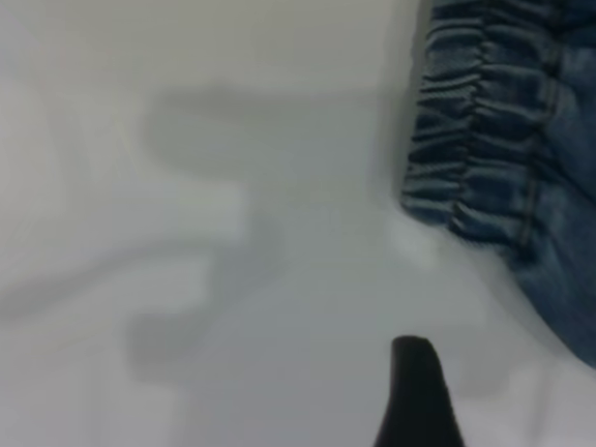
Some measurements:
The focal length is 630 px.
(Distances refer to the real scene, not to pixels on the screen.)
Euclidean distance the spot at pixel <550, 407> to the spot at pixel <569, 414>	0.9 centimeters
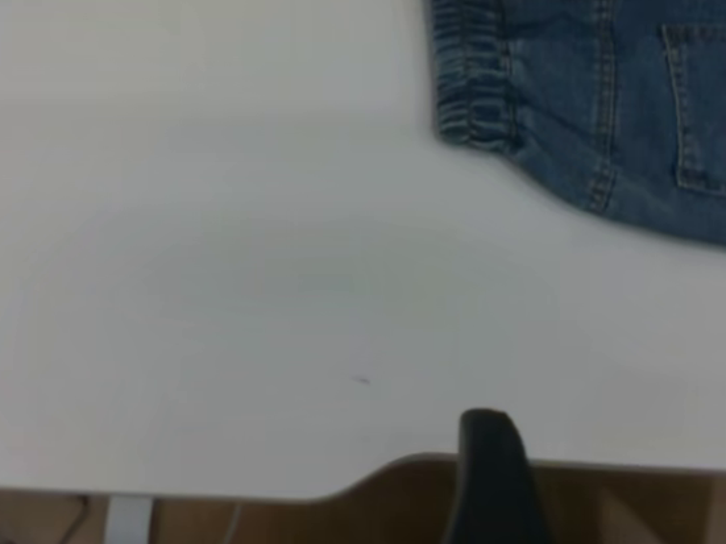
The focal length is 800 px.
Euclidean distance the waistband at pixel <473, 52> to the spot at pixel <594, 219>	10.6 centimeters
